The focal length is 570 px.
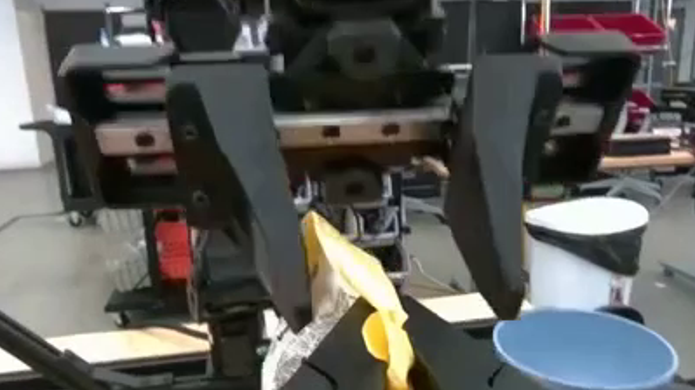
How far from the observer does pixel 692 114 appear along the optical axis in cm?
283.9

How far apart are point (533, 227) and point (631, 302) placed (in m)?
1.071

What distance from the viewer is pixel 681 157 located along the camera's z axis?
7.375 ft

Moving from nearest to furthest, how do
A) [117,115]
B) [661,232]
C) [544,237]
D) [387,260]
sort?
[117,115] → [544,237] → [387,260] → [661,232]

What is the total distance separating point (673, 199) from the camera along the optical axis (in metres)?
4.250

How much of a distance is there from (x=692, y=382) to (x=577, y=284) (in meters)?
0.557

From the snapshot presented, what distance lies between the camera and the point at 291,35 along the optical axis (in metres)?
0.183

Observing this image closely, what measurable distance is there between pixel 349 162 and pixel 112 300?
2.631m

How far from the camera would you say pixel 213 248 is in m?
0.510

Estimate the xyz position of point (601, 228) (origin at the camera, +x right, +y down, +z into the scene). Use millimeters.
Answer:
(874, 119, 1954)

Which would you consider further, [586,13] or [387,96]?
[586,13]

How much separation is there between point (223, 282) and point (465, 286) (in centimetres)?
244.7

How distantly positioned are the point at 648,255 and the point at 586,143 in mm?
3453

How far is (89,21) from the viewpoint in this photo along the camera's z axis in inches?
166.86

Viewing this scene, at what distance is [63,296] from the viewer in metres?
2.761

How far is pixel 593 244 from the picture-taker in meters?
1.944

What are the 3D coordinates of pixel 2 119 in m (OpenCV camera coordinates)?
(-3.067, -0.672, 4.885)

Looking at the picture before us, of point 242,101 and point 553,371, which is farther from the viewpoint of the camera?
point 553,371

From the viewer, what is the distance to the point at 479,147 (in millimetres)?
159

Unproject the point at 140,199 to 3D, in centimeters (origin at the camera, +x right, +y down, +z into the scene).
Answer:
(-7.3, 0.2, 19.4)

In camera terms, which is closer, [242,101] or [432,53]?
[242,101]

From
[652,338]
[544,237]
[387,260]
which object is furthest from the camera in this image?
[387,260]

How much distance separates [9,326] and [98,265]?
2.933 meters
